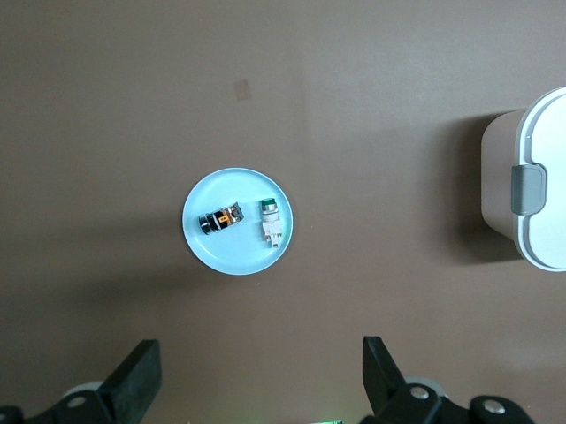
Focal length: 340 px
In image coordinates, the gripper lies on the following side of the light blue plate @ (236,251): right.
To avoid the component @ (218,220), the gripper should sidestep right.
best vertical move in the frame to get away from the component: down
